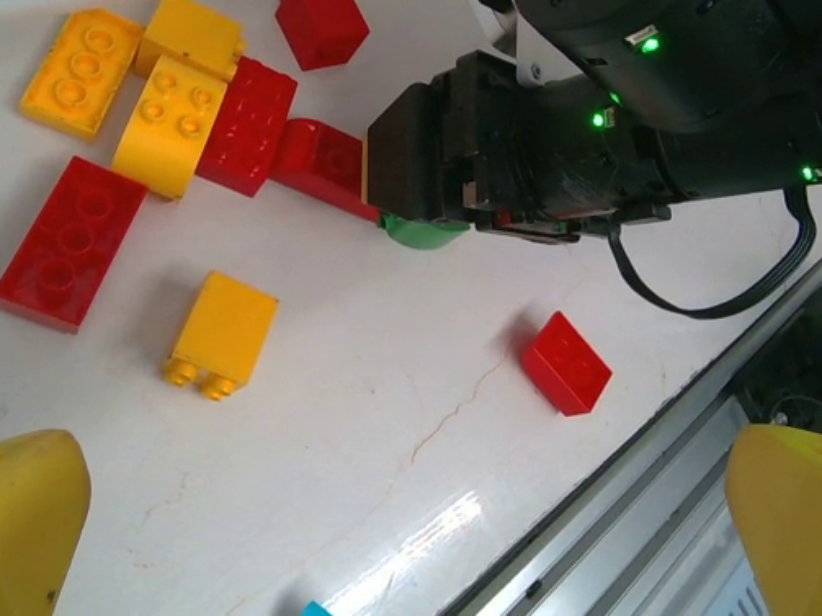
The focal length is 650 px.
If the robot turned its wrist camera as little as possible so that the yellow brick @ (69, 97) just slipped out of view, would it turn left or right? right
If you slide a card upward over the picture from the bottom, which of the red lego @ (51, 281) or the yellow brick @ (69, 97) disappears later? the yellow brick
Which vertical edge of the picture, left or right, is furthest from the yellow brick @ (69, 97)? right
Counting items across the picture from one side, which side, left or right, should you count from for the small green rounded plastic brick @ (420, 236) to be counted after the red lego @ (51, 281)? left
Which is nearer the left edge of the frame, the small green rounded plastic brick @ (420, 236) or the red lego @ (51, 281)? the red lego
